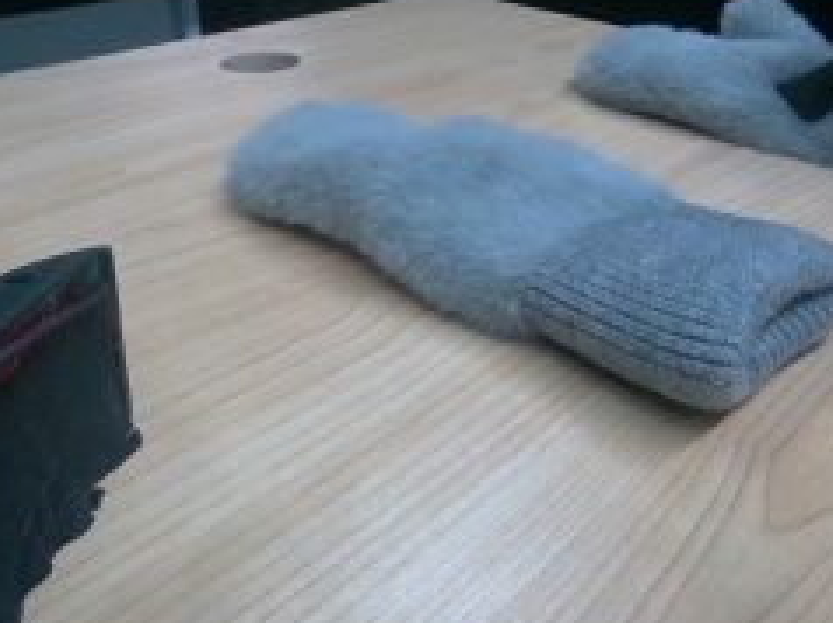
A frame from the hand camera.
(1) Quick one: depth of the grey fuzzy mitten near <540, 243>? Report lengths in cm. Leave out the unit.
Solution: 22.9
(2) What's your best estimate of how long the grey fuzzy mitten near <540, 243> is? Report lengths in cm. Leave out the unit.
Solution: 21.2
